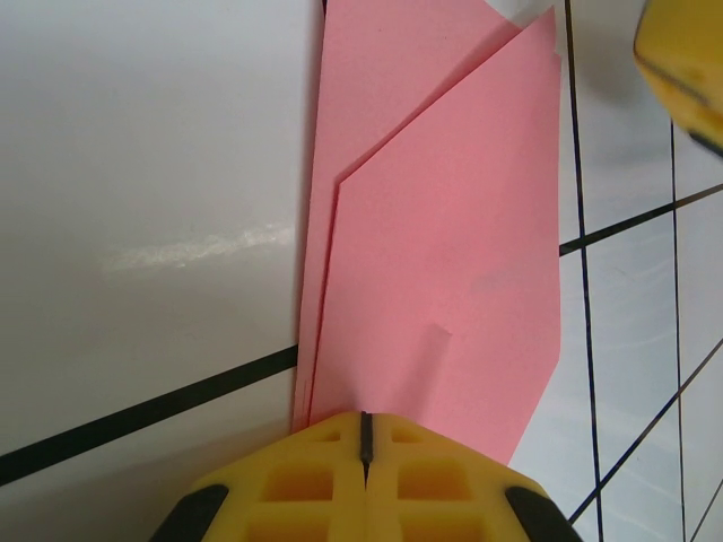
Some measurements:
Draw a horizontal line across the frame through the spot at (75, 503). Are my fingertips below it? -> no
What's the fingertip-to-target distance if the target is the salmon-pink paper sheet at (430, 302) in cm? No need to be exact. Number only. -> 4
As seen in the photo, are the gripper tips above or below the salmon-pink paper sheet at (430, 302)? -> below
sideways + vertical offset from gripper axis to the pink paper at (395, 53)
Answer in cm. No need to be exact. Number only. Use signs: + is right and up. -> (1, 7)
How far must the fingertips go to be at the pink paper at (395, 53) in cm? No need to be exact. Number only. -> 8
